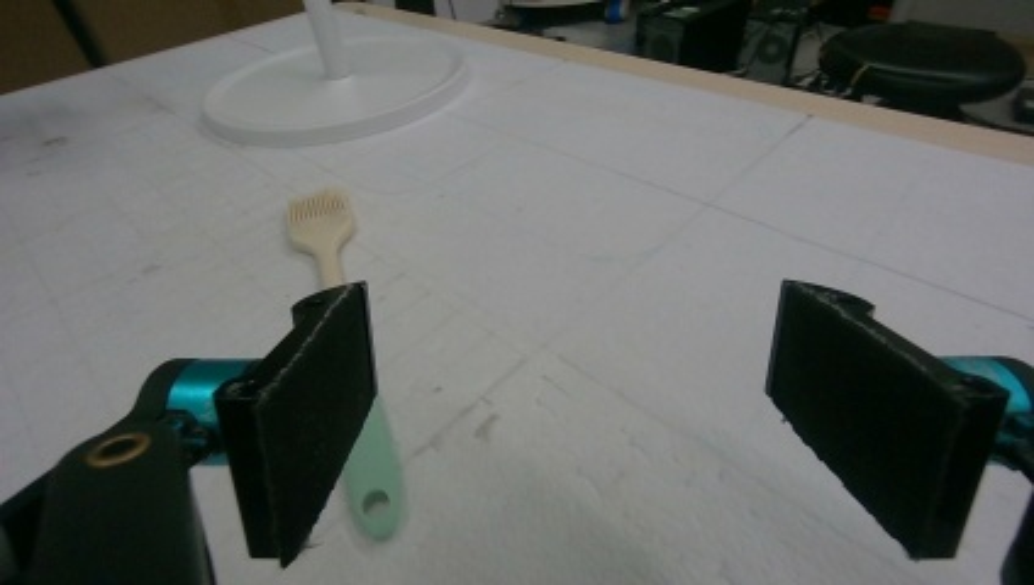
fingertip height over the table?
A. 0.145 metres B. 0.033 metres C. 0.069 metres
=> C
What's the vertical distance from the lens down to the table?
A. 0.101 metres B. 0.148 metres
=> B
